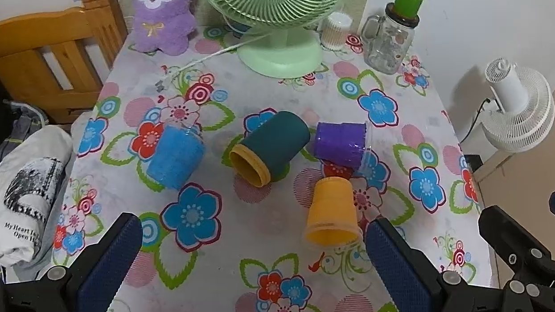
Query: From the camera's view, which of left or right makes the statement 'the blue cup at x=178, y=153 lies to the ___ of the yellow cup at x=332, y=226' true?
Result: Left
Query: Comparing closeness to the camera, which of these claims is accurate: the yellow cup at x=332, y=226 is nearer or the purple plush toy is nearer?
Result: The yellow cup is nearer
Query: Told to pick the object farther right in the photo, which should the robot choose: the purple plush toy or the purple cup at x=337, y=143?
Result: The purple cup
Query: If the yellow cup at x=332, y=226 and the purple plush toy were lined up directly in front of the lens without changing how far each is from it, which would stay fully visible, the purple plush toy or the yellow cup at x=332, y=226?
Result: The yellow cup
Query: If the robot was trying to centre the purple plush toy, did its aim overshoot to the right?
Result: Yes
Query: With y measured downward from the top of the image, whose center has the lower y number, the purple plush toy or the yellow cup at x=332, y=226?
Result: The purple plush toy
